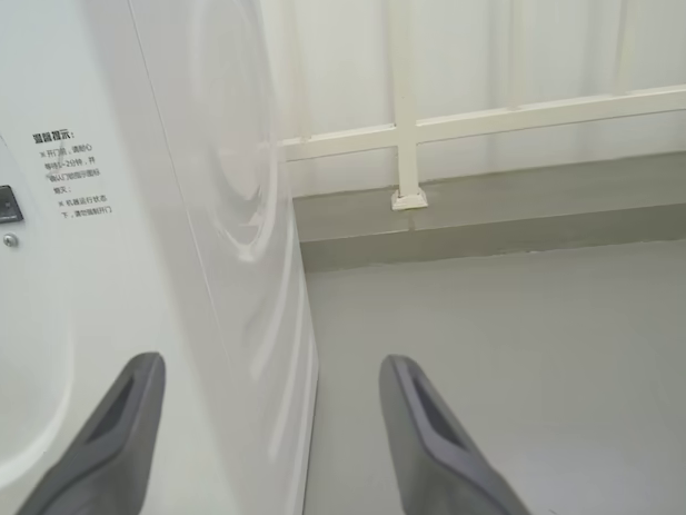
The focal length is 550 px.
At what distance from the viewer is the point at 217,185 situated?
0.407 metres

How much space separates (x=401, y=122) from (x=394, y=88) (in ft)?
0.229

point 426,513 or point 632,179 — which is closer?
point 426,513

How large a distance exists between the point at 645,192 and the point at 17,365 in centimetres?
115.4

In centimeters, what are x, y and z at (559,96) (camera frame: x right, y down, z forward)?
(42.5, -31.7, 121.2)

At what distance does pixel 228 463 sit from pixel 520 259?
891mm

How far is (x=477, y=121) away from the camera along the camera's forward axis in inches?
47.04

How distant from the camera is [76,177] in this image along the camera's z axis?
273 mm

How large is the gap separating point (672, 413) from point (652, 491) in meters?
0.140

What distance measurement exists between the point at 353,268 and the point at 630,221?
1.723ft

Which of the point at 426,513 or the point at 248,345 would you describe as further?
the point at 248,345

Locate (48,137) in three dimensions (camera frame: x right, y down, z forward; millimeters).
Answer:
(-148, -62, 264)

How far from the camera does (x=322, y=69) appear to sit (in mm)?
1190

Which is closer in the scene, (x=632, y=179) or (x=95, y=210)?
(x=95, y=210)

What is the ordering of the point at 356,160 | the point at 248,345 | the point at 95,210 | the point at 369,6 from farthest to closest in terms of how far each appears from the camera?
the point at 356,160 > the point at 369,6 > the point at 248,345 > the point at 95,210

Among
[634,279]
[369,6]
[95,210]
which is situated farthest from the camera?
[369,6]

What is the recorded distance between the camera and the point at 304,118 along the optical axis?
1.231 meters

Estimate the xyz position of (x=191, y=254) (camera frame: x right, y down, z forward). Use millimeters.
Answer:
(-96, -3, 337)

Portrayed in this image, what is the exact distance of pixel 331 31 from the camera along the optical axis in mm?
1162

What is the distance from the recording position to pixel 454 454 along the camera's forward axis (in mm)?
81

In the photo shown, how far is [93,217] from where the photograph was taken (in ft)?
0.925

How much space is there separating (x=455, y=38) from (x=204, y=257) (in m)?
0.969

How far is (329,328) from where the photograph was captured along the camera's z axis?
999 mm
